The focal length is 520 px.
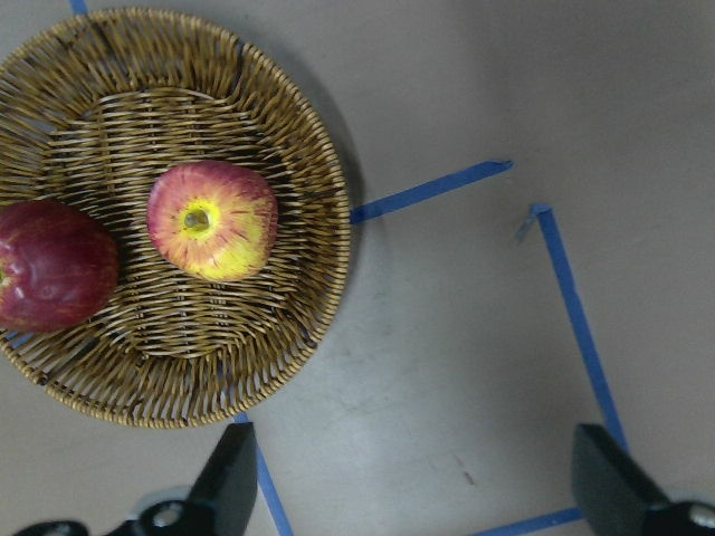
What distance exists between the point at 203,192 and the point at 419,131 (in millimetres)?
136

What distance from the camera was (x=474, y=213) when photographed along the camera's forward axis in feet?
1.071

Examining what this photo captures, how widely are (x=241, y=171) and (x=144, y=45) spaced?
0.101 m

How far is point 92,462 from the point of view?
0.372 m

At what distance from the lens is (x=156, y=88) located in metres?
0.325

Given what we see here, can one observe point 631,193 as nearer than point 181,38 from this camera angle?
No

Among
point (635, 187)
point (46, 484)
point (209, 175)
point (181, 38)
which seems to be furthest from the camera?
point (46, 484)

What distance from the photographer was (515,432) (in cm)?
34.4

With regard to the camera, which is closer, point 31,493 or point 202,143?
point 202,143

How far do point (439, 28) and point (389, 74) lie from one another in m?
0.040

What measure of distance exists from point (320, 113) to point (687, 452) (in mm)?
321

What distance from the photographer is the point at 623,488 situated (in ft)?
0.354

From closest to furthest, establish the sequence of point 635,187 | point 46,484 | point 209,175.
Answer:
point 209,175, point 635,187, point 46,484

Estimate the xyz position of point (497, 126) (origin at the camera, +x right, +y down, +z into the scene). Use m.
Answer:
(0.080, -0.086, 0.318)

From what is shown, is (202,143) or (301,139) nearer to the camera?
(301,139)

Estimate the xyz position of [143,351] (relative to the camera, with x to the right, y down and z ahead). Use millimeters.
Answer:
(-148, 56, 345)

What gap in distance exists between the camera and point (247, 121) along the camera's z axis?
12.69 inches

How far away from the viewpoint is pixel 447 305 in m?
0.336

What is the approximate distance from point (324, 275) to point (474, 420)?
5.51 inches

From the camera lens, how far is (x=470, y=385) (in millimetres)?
342

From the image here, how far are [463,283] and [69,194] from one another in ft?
0.853

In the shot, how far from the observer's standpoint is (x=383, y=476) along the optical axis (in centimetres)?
35.5

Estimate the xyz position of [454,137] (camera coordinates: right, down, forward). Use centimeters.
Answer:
(5.4, -8.0, 32.2)
